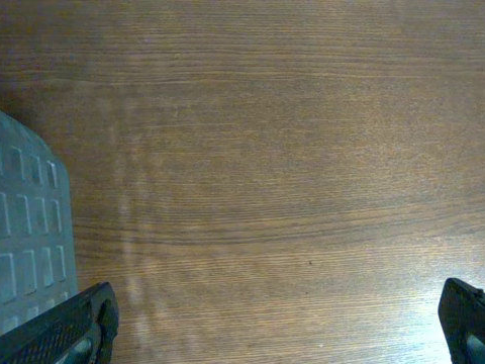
The grey bin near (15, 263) is at a depth of two hundred thirteen millimetres.
To line up with the grey bin, the gripper must shift left.
